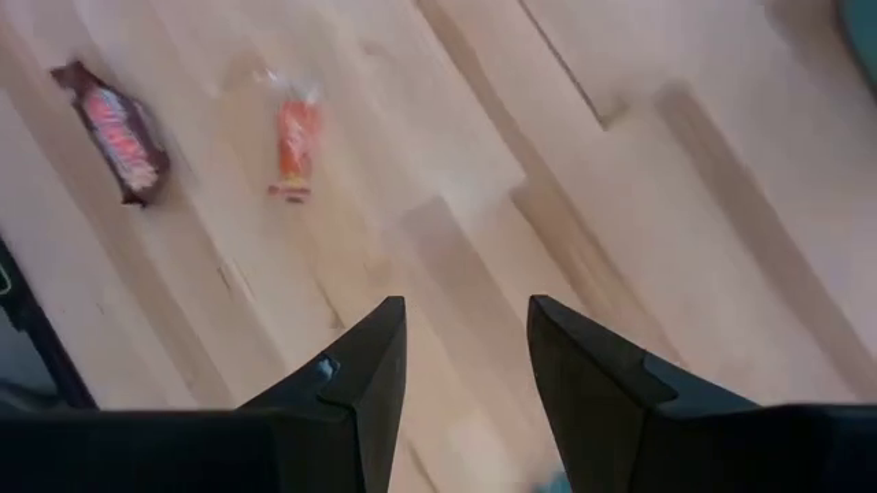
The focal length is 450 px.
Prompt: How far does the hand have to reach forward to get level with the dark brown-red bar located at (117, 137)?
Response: about 0.164 m

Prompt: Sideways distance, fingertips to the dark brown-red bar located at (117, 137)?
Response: 0.194 m left

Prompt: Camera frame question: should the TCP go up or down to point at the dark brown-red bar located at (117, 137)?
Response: up

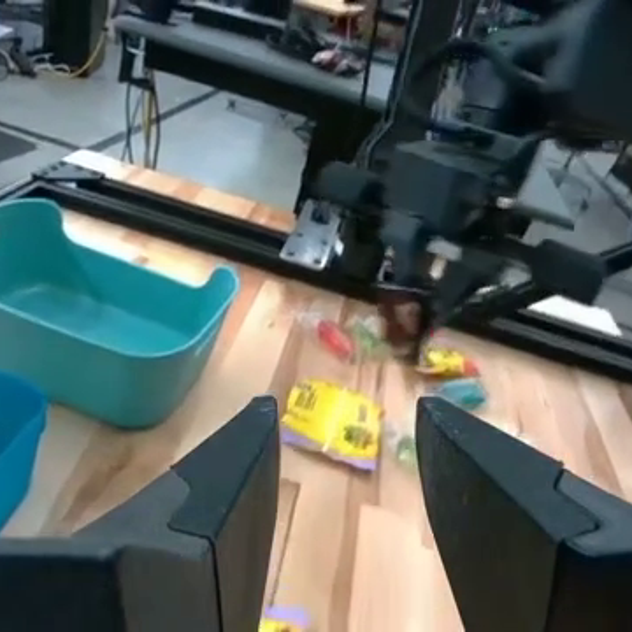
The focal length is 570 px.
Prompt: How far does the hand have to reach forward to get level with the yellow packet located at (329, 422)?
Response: about 0.291 m

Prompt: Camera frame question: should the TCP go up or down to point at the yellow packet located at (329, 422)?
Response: down

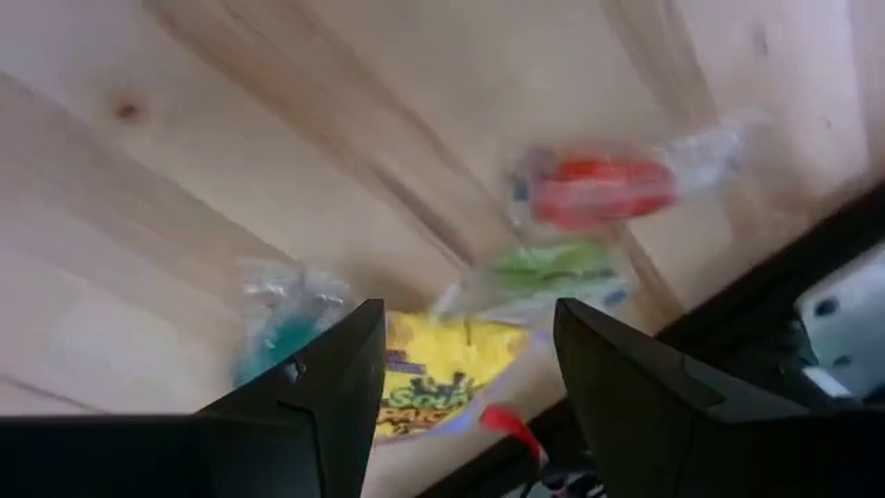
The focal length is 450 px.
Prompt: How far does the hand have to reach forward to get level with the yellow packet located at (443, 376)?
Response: about 0.036 m

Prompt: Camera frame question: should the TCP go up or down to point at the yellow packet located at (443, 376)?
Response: down

